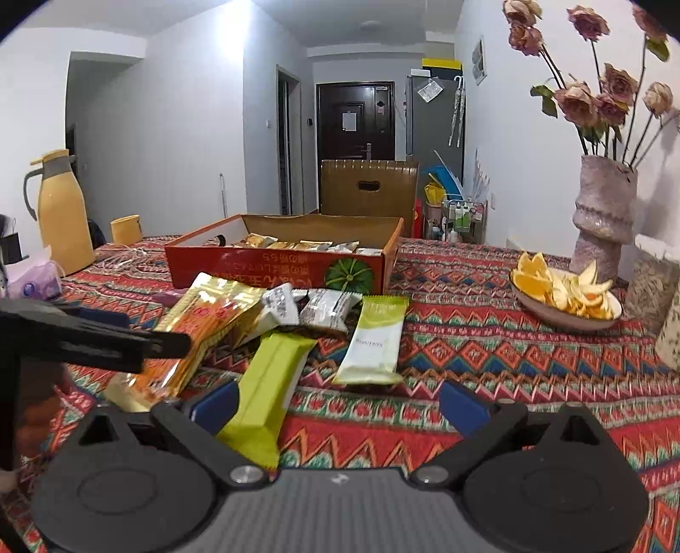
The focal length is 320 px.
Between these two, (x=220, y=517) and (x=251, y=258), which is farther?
(x=251, y=258)

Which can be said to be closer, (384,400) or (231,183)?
(384,400)

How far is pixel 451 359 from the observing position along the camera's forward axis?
28.4 cm

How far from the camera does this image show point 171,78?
224.3 centimetres

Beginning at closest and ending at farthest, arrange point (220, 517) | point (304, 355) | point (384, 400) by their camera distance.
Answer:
point (220, 517)
point (384, 400)
point (304, 355)

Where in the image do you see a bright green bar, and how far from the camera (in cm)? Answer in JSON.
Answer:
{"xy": [266, 383], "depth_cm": 23.0}

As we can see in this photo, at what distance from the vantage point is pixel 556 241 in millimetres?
849

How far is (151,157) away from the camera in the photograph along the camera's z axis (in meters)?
2.672

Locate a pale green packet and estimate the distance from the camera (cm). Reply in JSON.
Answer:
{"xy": [376, 340], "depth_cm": 27.8}

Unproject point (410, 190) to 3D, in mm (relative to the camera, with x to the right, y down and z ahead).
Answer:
(268, -456, 1153)

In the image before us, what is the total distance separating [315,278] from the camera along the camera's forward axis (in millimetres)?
372

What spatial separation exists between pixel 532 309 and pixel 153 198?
3638mm

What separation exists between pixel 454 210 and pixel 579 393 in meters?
1.791

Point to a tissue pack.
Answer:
(36, 279)

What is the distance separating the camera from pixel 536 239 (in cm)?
102.0

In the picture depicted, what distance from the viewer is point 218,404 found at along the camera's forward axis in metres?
0.107

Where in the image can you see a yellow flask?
[62, 213]

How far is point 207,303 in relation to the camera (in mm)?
297

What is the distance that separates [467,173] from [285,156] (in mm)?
2196

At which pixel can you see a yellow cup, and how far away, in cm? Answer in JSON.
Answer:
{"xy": [126, 230], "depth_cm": 72.6}

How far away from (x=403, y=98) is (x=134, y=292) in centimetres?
471.8

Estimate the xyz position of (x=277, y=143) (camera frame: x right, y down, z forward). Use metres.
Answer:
(-0.732, -1.860, 3.197)
